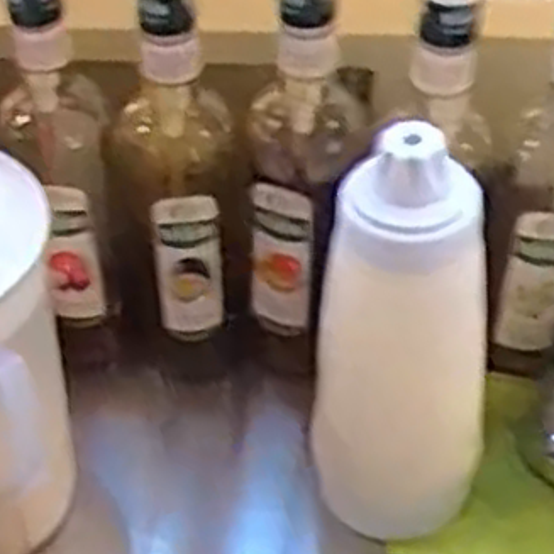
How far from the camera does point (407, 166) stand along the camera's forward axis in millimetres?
563

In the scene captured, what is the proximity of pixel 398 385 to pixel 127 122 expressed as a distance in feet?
0.722

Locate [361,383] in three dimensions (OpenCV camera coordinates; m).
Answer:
(0.047, 0.059, 0.649)

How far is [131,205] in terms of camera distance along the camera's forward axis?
2.444ft

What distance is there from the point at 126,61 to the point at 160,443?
0.265 m

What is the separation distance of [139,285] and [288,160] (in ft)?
0.534

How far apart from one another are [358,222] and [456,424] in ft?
0.488

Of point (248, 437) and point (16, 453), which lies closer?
point (16, 453)

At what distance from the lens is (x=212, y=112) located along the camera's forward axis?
2.250 ft

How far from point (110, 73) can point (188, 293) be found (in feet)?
0.501

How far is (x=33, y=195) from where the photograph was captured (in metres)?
0.606

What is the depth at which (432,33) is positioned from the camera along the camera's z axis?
628 mm

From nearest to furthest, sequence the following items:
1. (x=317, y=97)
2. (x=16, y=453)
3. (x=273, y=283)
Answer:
(x=16, y=453), (x=317, y=97), (x=273, y=283)

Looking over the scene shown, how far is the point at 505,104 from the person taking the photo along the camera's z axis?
66.7 cm

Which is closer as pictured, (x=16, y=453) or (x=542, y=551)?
(x=16, y=453)

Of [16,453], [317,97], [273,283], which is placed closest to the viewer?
[16,453]

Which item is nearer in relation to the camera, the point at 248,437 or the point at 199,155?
the point at 199,155

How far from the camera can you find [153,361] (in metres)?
0.808

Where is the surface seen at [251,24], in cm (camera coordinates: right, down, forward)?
(-1.6, -15.4, 73.9)

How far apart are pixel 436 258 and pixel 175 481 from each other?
334 mm

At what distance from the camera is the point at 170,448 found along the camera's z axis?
82.9 cm

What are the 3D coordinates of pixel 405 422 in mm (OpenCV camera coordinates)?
(72, 82, 658)

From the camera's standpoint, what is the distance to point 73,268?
0.746 meters
